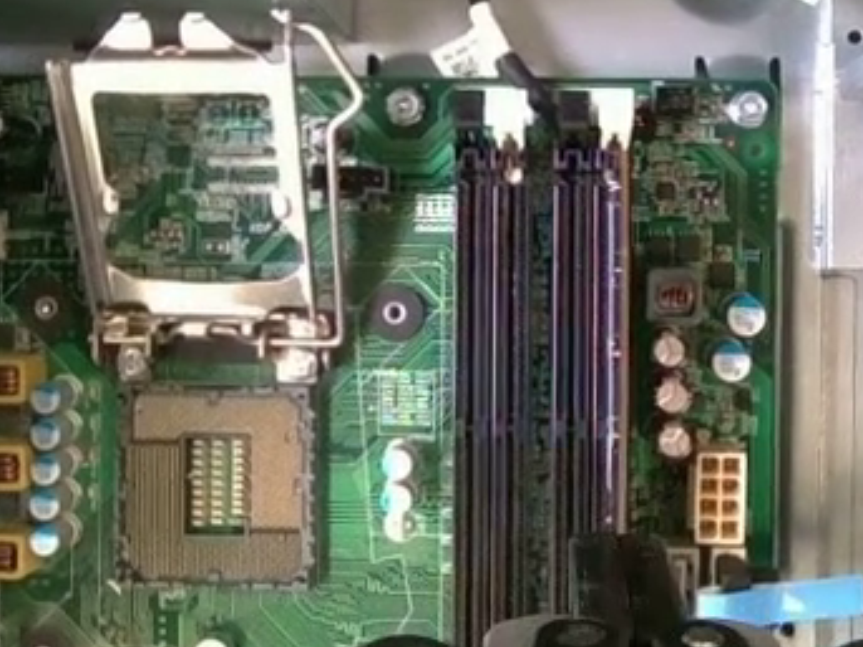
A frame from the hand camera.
How wide must the gripper open to fit around the open processor socket?
4.0 centimeters.
What's the distance from my viewpoint to the small white connector?
20.0 centimeters.
